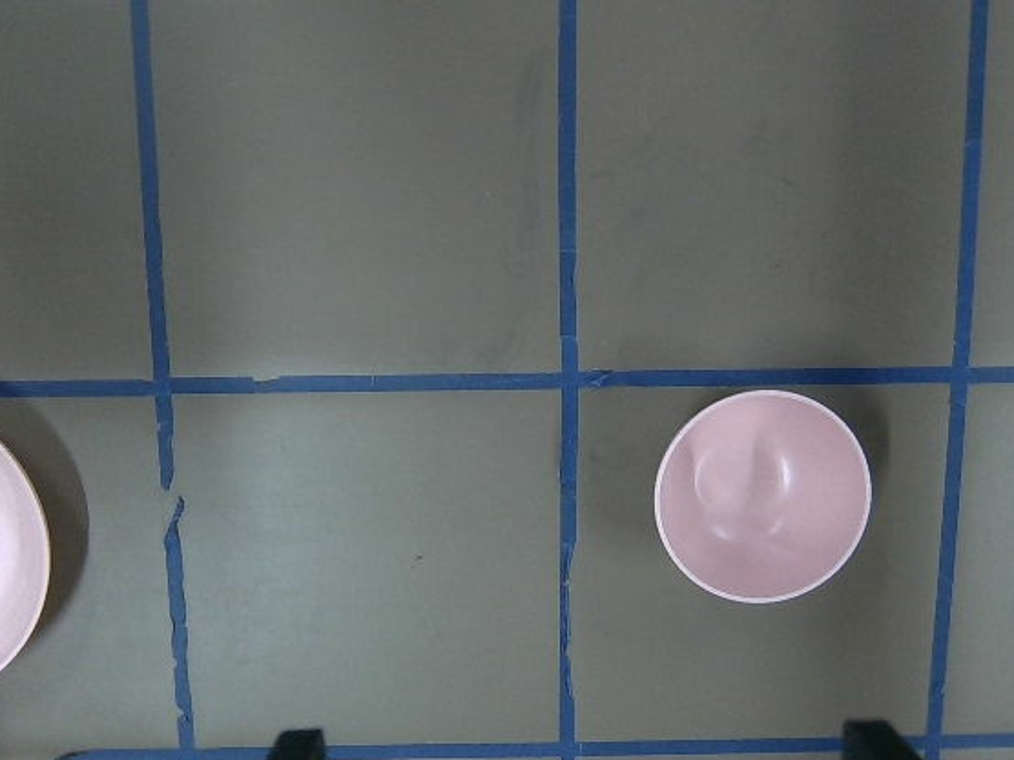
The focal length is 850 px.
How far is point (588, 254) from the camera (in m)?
0.501
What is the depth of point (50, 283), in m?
0.499
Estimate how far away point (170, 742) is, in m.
0.543
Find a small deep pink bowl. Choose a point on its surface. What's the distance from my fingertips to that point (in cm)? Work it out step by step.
Where the fingertips would meet: at (579, 744), depth ≈ 16.0 cm
Small deep pink bowl: at (761, 487), depth ≈ 52.0 cm
Ahead = object depth − fingertip depth = 52.0 − 16.0 = 36.0 cm
Right of the fingertips ≈ 13.9 cm
Down from the fingertips ≈ -2.9 cm
Distance = √(ahead² + right² + down²) = √(36.0² + 13.9² + (-2.9)²) = 38.7 cm
